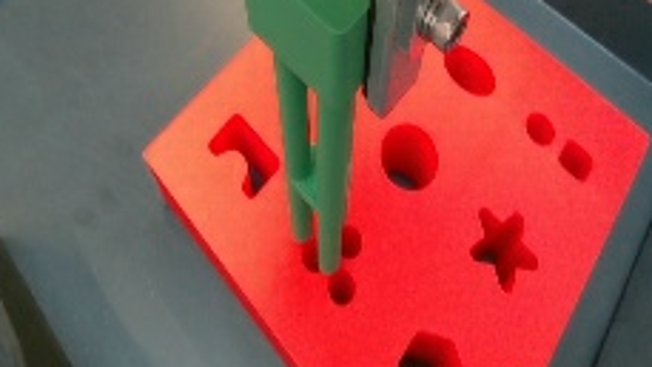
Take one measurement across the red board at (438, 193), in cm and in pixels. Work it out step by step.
Actual size: about 23.2 cm
Opposite edges: (281, 351), (563, 69)
Size in the image = sqrt((563 - 281)^2 + (351 - 69)^2) = 399 px
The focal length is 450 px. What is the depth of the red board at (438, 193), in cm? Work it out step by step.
Distance = focal length * actual size / size in the image = 450 * 23.2 / 399 = 26.2 cm
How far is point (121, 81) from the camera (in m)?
0.36
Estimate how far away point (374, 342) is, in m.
0.23
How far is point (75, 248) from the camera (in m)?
0.30
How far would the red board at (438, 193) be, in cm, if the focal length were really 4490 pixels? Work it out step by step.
Distance = focal length * actual size / size in the image = 4490 * 23.2 / 399 = 261.1 cm
